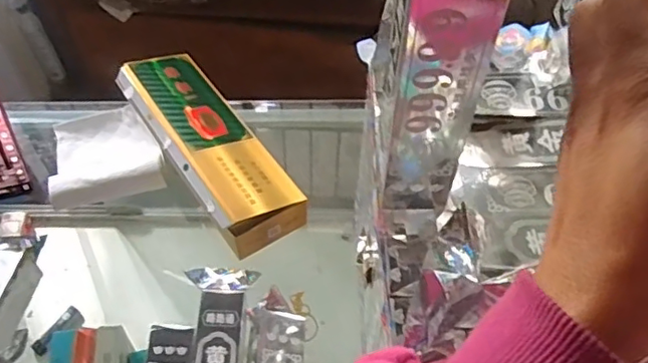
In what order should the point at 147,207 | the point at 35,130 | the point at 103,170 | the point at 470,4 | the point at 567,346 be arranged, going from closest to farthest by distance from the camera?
the point at 567,346 < the point at 470,4 < the point at 103,170 < the point at 35,130 < the point at 147,207

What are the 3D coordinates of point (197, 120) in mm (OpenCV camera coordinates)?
(-141, -67, 644)

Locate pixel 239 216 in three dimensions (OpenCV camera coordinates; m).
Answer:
(-0.083, 0.034, 0.570)

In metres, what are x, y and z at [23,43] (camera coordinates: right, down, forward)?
(-0.830, -0.381, 1.578)

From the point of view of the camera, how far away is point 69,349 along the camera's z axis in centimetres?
68.9

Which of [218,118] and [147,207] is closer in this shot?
[218,118]

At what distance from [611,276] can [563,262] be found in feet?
0.06

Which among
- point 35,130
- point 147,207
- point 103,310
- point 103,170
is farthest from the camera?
point 147,207

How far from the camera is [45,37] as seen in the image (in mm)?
1632

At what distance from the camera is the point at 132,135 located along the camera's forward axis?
70.6cm

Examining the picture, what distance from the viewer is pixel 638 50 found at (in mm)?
207

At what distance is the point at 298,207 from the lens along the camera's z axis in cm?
61.7

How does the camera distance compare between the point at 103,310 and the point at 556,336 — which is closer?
the point at 556,336

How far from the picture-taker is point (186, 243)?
862 mm

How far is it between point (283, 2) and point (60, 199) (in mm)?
1125

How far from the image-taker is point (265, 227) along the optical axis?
1.976 feet

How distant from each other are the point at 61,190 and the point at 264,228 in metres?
0.22

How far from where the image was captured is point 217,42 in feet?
5.11

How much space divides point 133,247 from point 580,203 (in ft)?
2.52

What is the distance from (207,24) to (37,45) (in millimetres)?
512

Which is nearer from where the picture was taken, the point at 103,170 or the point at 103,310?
the point at 103,170

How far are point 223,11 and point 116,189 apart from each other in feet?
3.37

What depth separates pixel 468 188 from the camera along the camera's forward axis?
39.8 cm
